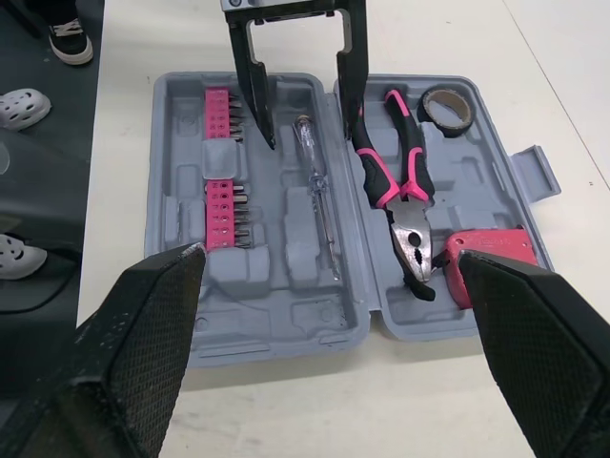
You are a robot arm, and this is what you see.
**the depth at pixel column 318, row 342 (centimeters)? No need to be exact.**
20 cm

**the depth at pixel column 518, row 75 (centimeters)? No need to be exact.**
34 cm

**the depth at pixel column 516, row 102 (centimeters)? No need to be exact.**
33 cm

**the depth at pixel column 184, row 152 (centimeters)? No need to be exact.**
25 cm

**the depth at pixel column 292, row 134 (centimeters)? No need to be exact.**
27 cm

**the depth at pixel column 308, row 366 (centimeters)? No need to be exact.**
21 cm

